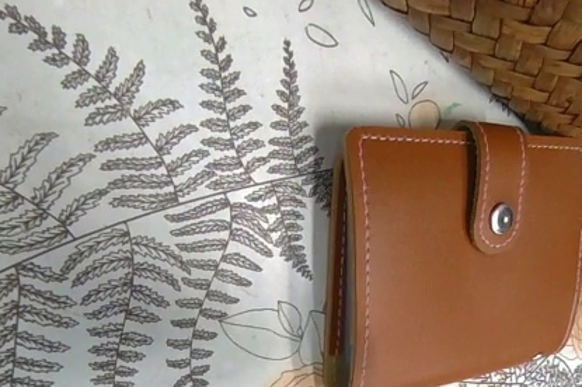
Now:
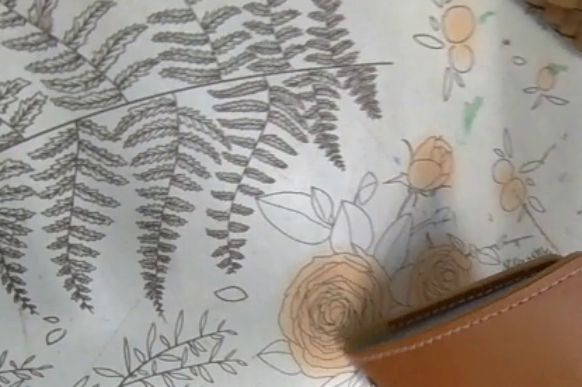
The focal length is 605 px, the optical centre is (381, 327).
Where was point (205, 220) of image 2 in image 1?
[165, 351]
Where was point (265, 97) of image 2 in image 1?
[227, 215]
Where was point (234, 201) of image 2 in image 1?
[196, 327]
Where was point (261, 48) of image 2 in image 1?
[220, 165]
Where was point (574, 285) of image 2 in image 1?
moved
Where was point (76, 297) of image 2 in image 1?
out of view
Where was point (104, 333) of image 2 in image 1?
out of view
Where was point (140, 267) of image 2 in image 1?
out of view
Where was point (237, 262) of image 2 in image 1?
out of view
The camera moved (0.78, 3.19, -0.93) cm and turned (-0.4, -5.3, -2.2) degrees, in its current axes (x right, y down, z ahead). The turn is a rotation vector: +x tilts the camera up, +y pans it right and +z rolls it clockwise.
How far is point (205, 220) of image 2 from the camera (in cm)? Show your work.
Same point in image 1: (165, 351)
Lens distortion: small
Without the rotation = (165, 351) rotated by (0.4, 5.3, 2.2) degrees = (226, 339)
Shift in y = 339 - 220 = 119 px
Pixels from centre = 339 - 327 = 12 px
Depth = (focal length * move down - pixels from centre * move ahead) / shift = (605 * 3.19 - 12 * (-0.93)) / 119 = (1929.95 - (-11.16)) / 119 = 1941.11 / 119 = 16.3 cm
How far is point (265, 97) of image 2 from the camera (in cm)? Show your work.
Same point in image 1: (227, 215)
Lens distortion: small
Without the rotation = (227, 215) rotated by (0.4, 5.3, 2.2) degrees = (290, 208)
Shift in y = 208 - 97 = 111 px
Pixels from centre = 208 - 327 = -119 px
Depth = (focal length * move down - pixels from centre * move ahead) / shift = (605 * 3.19 - (-119) * (-0.93)) / 111 = (1929.95 - 110.67) / 111 = 1819.28 / 111 = 16.4 cm
